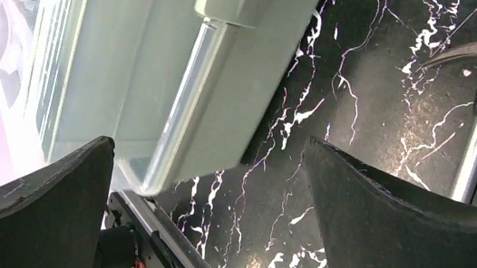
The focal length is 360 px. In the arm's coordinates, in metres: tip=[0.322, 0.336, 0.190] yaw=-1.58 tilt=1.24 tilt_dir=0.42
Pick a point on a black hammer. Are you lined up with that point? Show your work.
Black hammer: pixel (475, 126)
Spot straight below the gripper: (398, 151)
Offset right in the image: about 0.053 m
Offset up in the image: about 0.013 m
Image right, in the arm's axes = (cos(yaw), sin(yaw)) = (cos(-1.58), sin(-1.58)) = (-0.009, -1.000)
Image up, in the arm's axes = (-sin(yaw), cos(yaw)) = (1.000, -0.009)
Move = offset right * image right + offset up * image up = 0.053 * (-0.009, -1.000) + 0.013 * (1.000, -0.009) = (0.013, -0.053) m
New position = tip + move = (0.322, 0.336) + (0.013, -0.053) = (0.335, 0.283) m
Length of the move = sqrt(0.013^2 + (-0.053)^2) = 0.055 m
Lined up (within 0.02 m)? 0.055 >= 0.02, so no
